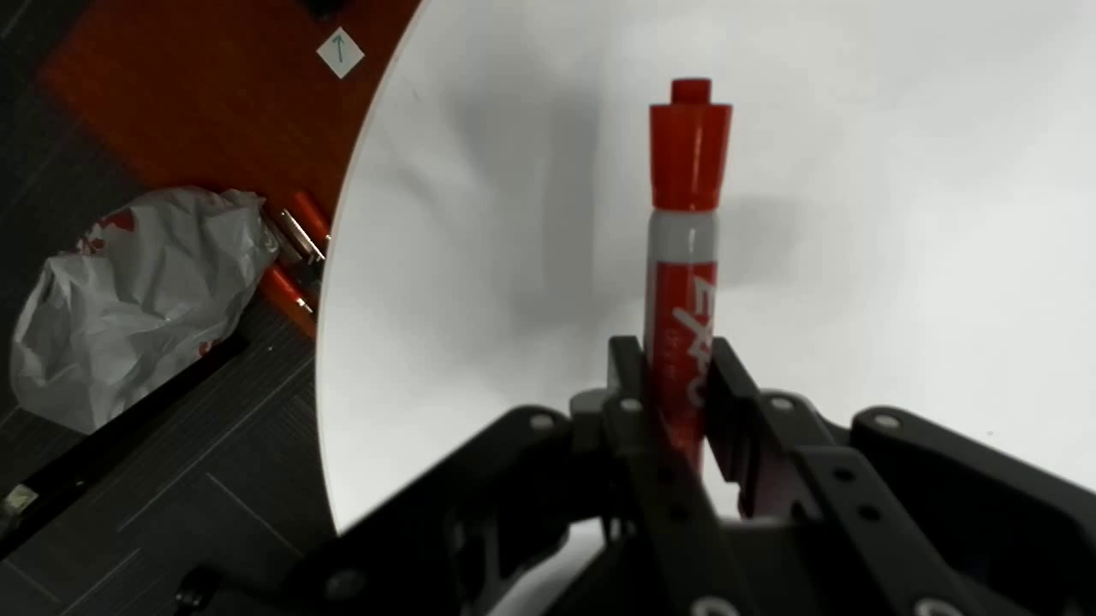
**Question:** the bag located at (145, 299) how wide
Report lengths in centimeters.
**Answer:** 23.8 centimeters

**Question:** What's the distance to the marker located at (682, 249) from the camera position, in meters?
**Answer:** 0.141 meters

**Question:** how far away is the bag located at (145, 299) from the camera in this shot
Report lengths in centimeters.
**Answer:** 77.2 centimeters

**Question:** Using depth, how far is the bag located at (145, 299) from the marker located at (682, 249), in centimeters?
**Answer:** 82.4 centimeters

